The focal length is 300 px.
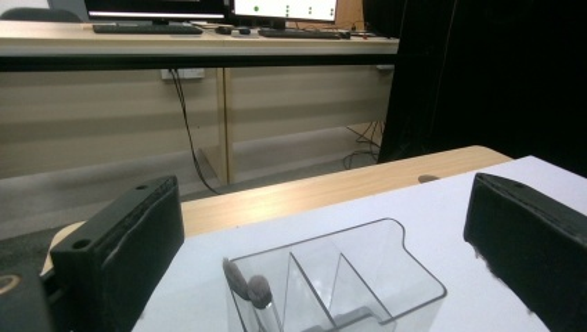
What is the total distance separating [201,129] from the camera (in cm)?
141.3

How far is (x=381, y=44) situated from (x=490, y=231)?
172.3cm

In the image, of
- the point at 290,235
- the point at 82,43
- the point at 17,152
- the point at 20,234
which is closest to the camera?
the point at 290,235

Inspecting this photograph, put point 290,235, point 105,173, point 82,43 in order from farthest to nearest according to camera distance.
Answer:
point 105,173
point 82,43
point 290,235

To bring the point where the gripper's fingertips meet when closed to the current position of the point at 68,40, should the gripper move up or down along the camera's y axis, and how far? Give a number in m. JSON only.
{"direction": "up", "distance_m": 0.434}

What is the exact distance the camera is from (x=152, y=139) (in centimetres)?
131.9

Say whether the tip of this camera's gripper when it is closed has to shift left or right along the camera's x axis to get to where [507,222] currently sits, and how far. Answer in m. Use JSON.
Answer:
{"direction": "right", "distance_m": 0.046}

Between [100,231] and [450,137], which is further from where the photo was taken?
[450,137]

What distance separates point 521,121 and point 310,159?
1.129 metres

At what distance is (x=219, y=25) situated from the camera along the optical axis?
167.6 centimetres

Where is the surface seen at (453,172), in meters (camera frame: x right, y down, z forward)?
(0.296, 0.012, 0.557)

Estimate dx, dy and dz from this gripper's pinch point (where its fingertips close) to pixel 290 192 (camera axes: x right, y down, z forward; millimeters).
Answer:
(-16, 34, 345)

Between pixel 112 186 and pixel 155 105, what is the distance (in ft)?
1.819

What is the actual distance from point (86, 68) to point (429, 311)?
3.128 feet

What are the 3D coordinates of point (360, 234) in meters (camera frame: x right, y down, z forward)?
(0.048, 0.049, 0.215)

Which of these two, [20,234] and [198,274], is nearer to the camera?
[198,274]

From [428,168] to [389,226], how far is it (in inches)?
15.22

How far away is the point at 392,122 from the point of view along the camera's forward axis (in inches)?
57.39

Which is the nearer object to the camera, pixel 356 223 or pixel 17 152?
pixel 356 223

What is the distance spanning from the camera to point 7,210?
4.289ft

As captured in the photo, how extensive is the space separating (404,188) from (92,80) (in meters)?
1.193

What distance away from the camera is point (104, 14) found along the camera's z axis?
4.361 feet

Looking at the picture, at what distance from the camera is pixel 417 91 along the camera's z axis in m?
1.401

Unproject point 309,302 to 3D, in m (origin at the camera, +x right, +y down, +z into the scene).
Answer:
(0.009, 0.080, 0.175)

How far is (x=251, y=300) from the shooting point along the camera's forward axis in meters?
0.106

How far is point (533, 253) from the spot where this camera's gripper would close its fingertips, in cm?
6.5

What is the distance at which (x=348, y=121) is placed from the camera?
1.843m
